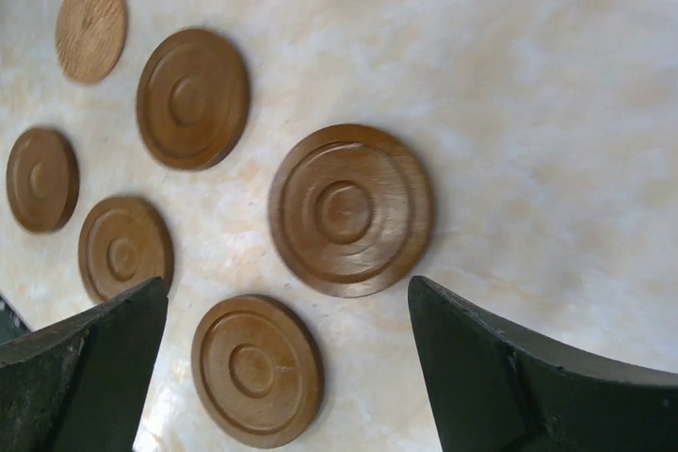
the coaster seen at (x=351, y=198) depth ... 25.8 cm
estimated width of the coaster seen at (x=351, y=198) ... 10.8 cm
